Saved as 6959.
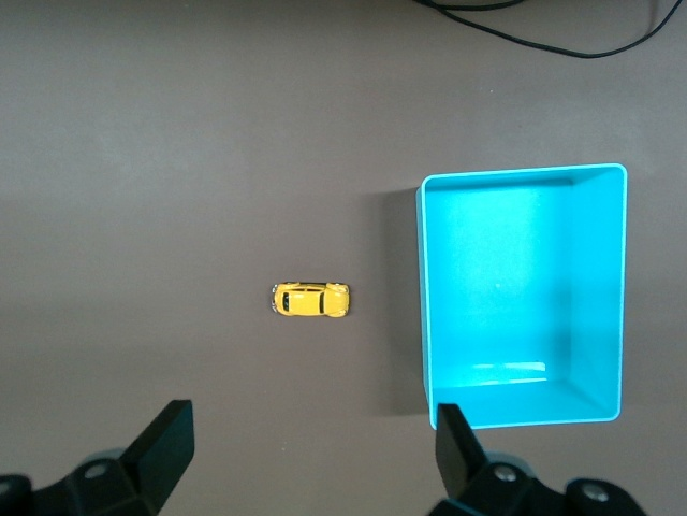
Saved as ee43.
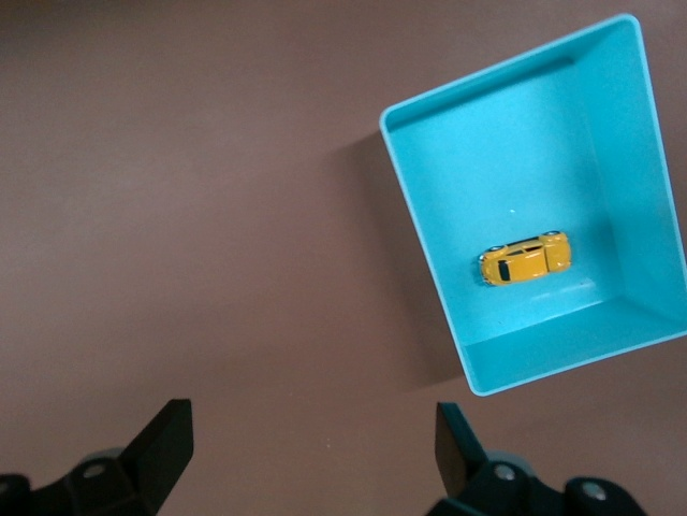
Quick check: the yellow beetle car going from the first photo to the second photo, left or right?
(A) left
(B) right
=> B
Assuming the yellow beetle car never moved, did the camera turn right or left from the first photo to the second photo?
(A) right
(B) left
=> B
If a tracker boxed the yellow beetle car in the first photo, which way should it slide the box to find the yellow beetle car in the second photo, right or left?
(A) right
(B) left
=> A
